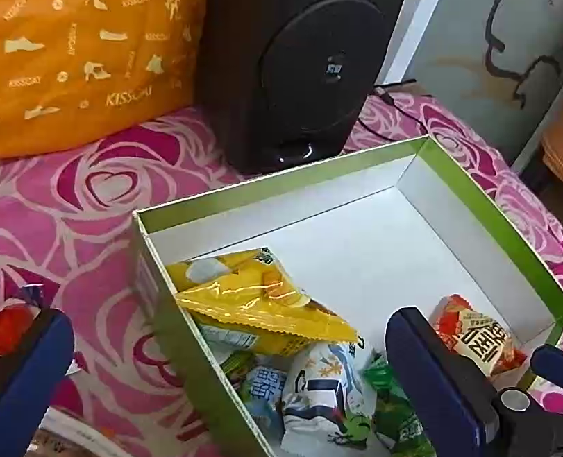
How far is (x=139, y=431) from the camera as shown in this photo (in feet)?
0.683

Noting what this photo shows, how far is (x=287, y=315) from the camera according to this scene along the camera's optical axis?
201 millimetres

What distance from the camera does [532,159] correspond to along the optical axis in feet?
3.769

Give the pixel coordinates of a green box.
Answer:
(492, 199)

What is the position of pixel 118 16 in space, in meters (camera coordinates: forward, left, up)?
(0.266, 0.116, 0.153)

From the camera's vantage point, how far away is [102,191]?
29.8 centimetres

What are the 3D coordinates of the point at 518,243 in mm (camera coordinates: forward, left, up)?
(327, -204, -16)

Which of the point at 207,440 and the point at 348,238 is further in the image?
the point at 348,238

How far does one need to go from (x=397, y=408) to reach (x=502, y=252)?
0.181 m

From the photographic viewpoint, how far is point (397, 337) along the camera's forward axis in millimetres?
112

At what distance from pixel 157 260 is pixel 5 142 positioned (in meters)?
0.163

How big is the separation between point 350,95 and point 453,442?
0.982 feet

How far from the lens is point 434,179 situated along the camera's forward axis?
0.379 m

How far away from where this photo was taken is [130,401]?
218 mm

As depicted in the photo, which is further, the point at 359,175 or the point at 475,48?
the point at 475,48

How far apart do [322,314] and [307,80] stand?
175mm

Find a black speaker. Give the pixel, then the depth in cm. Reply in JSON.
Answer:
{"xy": [298, 26], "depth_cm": 26.1}

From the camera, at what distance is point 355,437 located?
206 millimetres

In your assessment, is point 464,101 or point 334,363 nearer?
point 334,363
